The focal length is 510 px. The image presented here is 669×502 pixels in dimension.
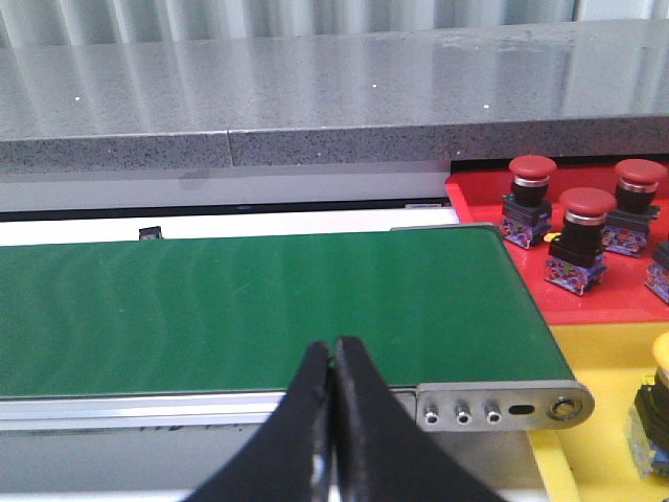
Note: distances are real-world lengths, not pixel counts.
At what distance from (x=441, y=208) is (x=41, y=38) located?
1002 mm

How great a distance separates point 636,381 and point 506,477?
0.119 metres

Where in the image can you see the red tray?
(617, 303)

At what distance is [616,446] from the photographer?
28.7 centimetres

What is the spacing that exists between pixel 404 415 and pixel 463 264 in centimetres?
26.0

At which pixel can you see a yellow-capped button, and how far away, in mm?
[659, 357], 244 mm

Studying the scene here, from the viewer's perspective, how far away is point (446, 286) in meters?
0.311

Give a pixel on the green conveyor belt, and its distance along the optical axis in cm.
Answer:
[252, 307], 30.3 cm

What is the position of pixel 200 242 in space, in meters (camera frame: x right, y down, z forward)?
(-0.094, 0.002, 0.371)

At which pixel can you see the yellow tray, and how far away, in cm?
(601,366), 33.4 cm

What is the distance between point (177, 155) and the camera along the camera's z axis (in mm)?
522

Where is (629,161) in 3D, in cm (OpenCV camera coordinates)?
(24.7, -6.4, 42.9)

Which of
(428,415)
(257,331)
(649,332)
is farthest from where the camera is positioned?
(649,332)

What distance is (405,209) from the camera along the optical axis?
0.553m

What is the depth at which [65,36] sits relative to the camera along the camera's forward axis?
1.103m

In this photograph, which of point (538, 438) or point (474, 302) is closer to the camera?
point (538, 438)

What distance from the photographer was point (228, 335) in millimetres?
282

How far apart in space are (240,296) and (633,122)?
40.3 centimetres

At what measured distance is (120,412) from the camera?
9.86 inches

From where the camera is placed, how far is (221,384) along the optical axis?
0.824 feet

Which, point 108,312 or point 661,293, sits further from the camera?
point 661,293
